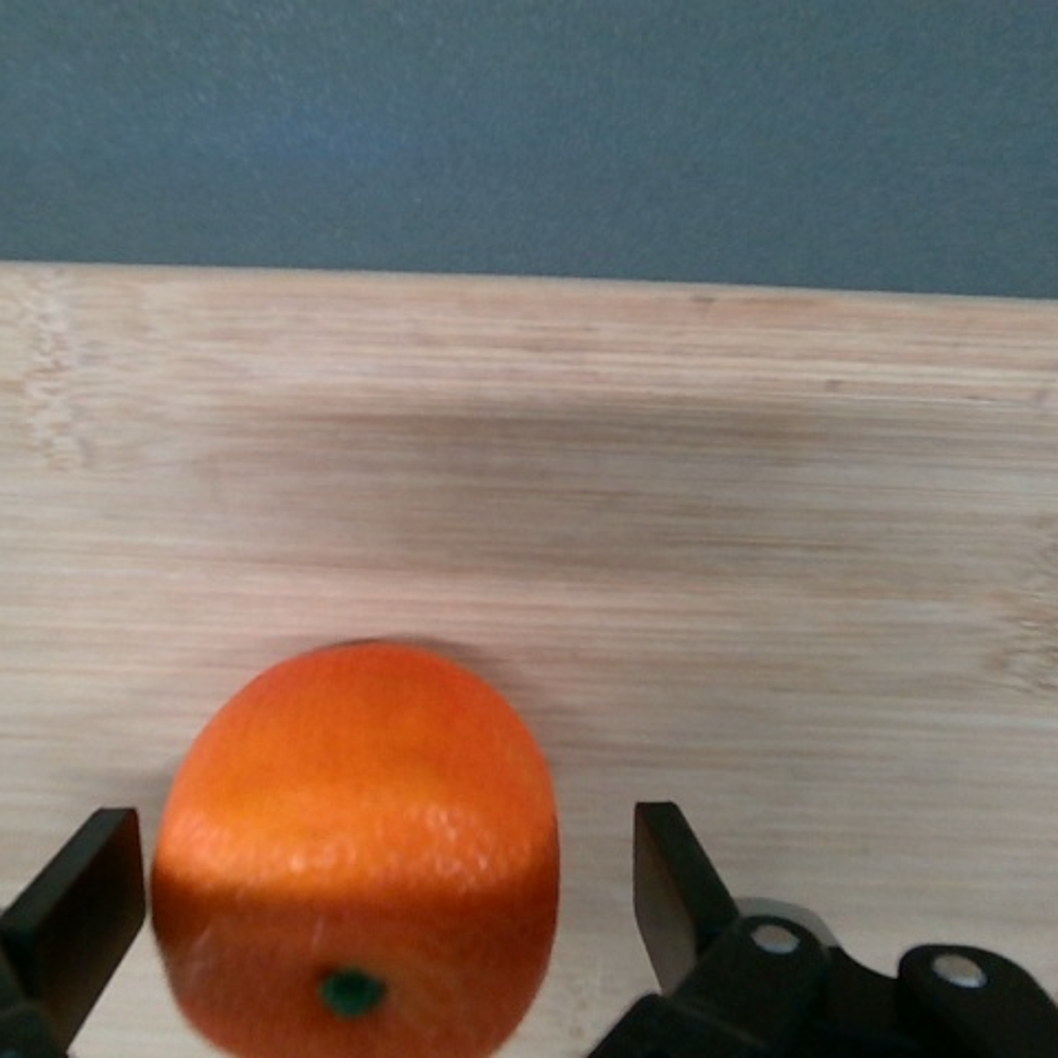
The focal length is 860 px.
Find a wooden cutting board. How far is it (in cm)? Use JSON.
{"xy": [787, 556], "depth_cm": 15.4}
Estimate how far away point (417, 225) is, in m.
0.148
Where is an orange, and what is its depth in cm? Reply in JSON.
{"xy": [353, 880], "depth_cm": 11.9}
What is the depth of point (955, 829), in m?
0.173
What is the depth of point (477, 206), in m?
0.147
